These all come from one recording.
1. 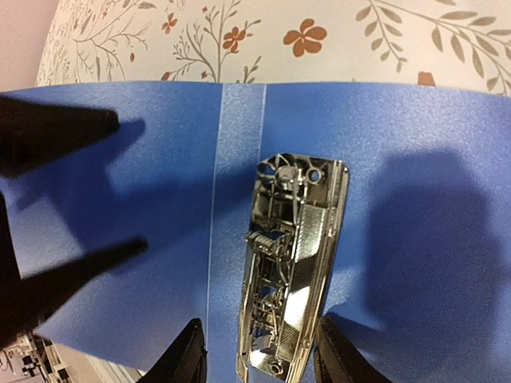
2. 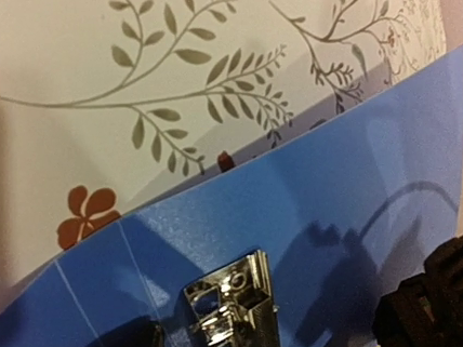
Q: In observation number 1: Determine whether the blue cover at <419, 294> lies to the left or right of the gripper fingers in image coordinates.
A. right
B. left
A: A. right
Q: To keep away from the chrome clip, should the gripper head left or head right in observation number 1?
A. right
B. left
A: B. left
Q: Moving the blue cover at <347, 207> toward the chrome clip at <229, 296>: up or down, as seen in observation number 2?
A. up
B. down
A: B. down
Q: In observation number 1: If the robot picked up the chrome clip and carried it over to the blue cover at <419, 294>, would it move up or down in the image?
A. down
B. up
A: A. down
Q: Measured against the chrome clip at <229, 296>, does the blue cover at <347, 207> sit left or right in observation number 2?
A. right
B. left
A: A. right
